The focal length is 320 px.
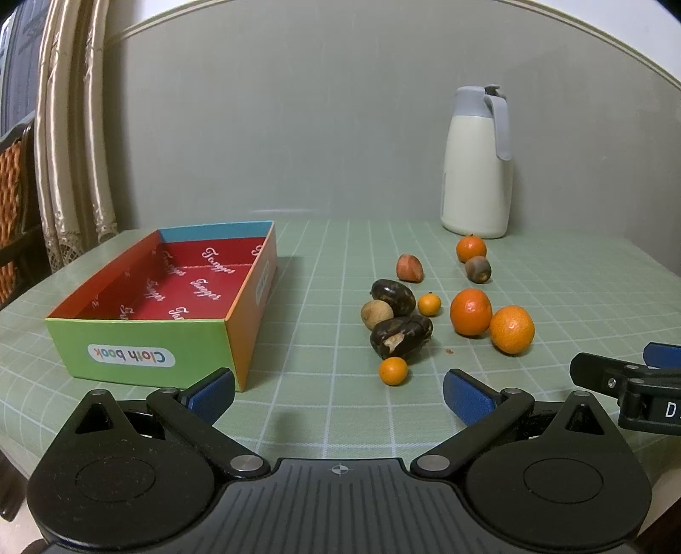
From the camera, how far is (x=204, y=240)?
15.08 inches

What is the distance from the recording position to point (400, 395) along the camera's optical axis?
20.0 centimetres

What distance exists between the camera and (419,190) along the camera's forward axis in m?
0.607

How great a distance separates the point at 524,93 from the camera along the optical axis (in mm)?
486

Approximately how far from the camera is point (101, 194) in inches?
22.69

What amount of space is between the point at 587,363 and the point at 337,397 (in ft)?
0.525

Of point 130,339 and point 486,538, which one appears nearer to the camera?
point 486,538

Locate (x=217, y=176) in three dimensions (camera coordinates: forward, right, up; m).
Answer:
(0.624, -0.266, 0.255)

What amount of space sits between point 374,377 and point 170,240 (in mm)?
324

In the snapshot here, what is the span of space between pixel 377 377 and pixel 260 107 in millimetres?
586

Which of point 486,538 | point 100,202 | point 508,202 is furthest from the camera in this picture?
point 100,202

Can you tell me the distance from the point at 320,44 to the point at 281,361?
60.4cm

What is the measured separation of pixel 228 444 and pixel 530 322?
23.4 centimetres

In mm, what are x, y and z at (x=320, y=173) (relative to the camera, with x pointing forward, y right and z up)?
(609, -39, 242)

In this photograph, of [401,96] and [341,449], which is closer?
[341,449]

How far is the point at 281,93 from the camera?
0.541 meters

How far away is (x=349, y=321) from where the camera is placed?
0.938ft

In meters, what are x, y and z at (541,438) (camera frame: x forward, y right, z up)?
(0.061, 0.050, -0.036)

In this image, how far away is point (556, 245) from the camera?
49.1 centimetres

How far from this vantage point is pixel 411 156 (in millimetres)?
579

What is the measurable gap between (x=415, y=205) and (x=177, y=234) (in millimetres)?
453

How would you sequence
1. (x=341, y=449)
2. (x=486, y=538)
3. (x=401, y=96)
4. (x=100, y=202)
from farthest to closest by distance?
(x=100, y=202)
(x=401, y=96)
(x=341, y=449)
(x=486, y=538)
